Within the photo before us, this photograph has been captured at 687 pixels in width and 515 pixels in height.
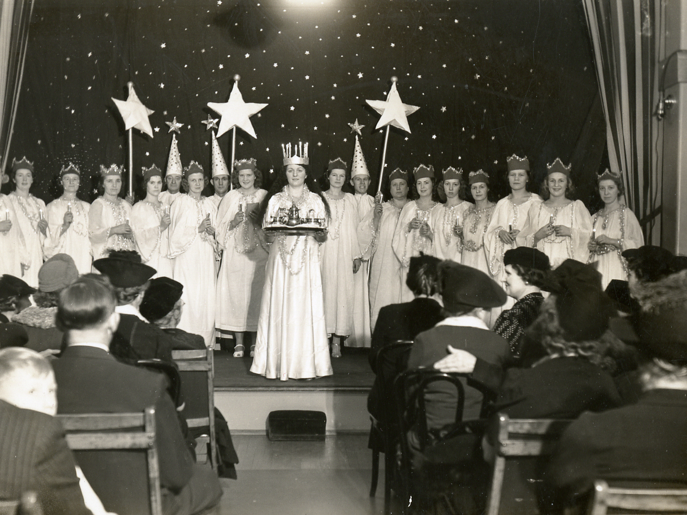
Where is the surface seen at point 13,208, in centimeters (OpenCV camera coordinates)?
(-313, -46, 621)

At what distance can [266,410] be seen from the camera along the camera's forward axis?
15.5 feet

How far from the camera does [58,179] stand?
23.2ft

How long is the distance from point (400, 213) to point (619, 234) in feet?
7.19

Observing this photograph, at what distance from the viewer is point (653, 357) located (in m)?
1.95

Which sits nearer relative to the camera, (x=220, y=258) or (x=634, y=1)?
(x=634, y=1)

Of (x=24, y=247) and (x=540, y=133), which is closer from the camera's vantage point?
(x=24, y=247)

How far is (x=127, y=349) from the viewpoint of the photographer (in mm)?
3026

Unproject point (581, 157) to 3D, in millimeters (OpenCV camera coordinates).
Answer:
(2566, -1085, 7097)

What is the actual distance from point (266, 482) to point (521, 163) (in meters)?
4.43

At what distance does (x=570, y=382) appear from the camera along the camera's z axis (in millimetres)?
2226

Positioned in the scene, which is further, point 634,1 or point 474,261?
point 474,261

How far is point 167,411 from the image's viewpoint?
222 centimetres

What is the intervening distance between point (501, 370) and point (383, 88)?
18.5 ft

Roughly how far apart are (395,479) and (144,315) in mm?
1557

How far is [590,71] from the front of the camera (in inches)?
274

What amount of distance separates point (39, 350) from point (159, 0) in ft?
17.5

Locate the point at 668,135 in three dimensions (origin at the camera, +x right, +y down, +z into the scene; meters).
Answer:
(2.79, -1.05, 5.64)

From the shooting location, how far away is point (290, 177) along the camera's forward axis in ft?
18.1

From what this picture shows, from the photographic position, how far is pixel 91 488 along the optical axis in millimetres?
2099

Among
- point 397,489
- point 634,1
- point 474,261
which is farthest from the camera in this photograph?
point 474,261

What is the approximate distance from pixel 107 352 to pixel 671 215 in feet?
16.7

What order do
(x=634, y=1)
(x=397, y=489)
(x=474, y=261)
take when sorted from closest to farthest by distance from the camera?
(x=397, y=489)
(x=634, y=1)
(x=474, y=261)
